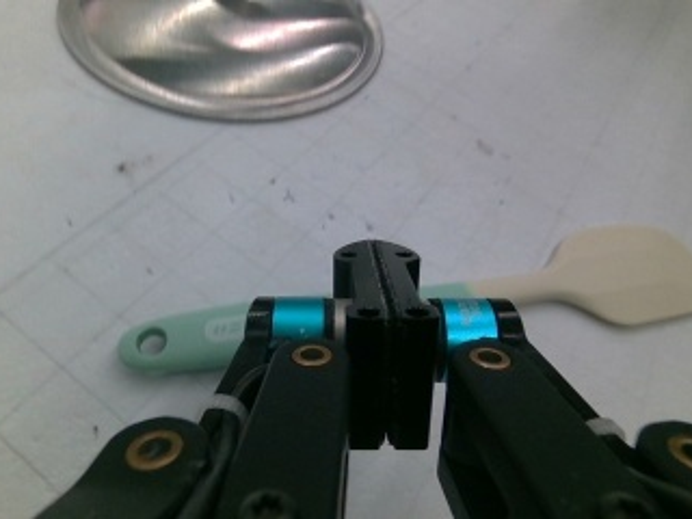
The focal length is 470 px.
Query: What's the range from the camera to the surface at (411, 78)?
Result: about 0.226 meters
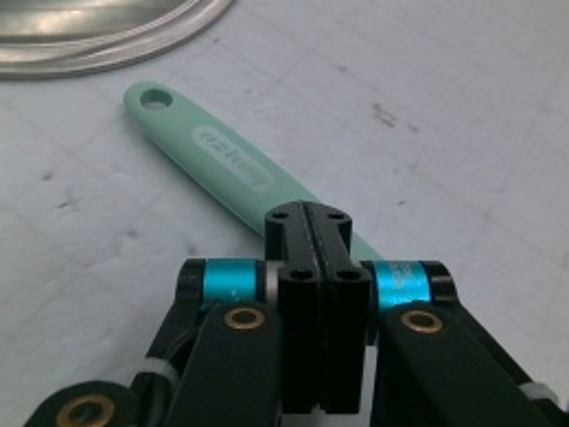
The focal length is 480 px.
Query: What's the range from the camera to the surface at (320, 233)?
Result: about 0.085 meters
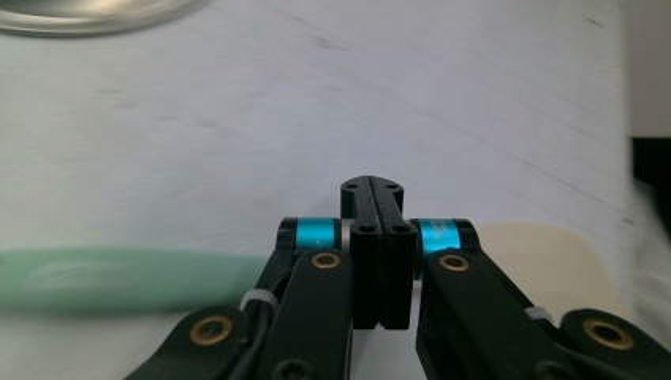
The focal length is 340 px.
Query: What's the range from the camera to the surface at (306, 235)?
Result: about 0.077 meters
